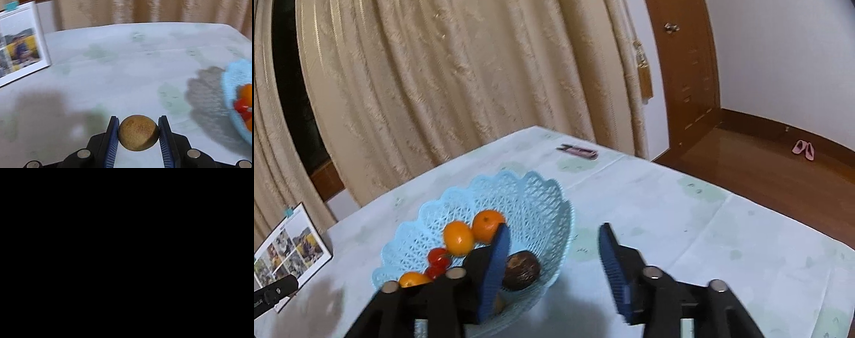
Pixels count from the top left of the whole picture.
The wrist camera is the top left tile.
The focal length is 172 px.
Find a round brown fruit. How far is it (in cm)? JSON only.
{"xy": [138, 132], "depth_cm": 10.8}
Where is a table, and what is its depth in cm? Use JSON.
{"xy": [90, 88], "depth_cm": 28.5}
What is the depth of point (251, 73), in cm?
28.8
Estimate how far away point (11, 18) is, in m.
0.247
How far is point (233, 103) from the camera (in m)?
0.251
